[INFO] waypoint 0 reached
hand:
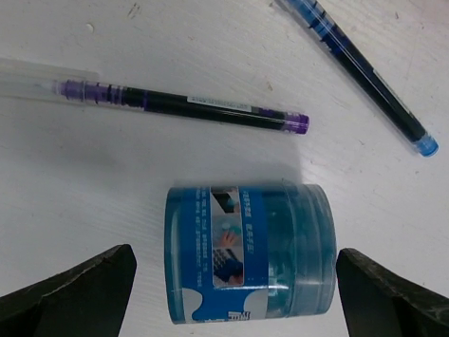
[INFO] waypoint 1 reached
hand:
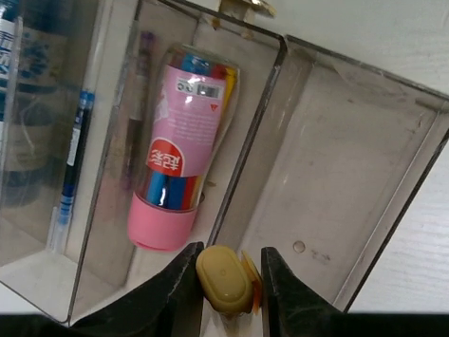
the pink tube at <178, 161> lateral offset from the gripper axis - Left by 4 centimeters
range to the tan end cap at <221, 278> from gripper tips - 3 centimeters
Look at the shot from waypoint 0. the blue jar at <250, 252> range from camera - 15 centimeters
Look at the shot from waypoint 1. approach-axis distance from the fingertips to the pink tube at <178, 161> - 8 centimeters
